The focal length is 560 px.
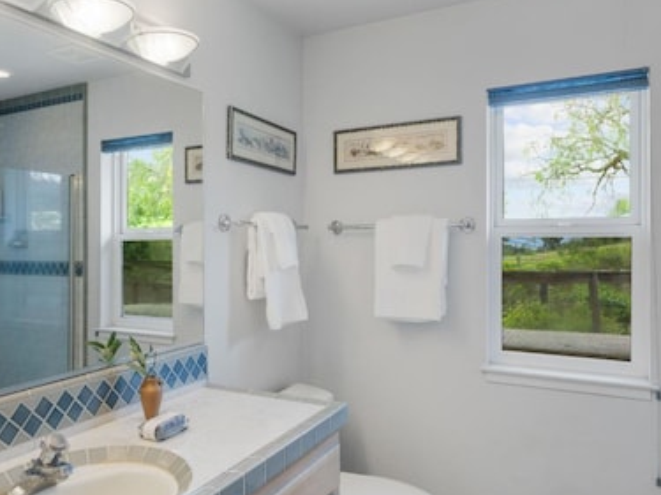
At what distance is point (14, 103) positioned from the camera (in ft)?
4.28

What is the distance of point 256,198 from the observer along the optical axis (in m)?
2.31

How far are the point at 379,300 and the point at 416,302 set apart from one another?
0.53 feet

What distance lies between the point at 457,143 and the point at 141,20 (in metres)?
1.38

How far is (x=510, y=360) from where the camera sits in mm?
2486

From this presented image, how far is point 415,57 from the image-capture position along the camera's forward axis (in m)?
2.55

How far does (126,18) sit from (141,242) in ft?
2.20

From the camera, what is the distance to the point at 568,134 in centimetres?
244

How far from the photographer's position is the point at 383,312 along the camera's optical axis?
8.07 feet

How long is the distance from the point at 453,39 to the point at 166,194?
4.75 ft

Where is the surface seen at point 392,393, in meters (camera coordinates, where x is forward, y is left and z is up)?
(2.59, -0.26, -0.66)

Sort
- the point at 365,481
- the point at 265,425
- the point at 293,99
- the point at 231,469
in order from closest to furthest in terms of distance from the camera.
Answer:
the point at 231,469 < the point at 265,425 < the point at 365,481 < the point at 293,99

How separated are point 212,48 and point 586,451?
2.10 metres

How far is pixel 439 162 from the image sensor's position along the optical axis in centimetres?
250

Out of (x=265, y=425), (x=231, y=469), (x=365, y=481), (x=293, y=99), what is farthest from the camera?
(x=293, y=99)

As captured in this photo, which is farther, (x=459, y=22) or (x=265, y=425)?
(x=459, y=22)

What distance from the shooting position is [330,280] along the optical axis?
2.71 metres

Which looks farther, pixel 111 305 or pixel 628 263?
pixel 628 263

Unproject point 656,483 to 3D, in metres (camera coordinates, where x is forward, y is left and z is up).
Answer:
(2.22, -1.16, -0.85)

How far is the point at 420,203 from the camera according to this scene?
8.31 feet

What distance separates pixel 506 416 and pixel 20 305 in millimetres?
1922

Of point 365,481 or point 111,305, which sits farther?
point 365,481

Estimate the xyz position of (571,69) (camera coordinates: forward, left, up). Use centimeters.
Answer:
(233, -92, 70)
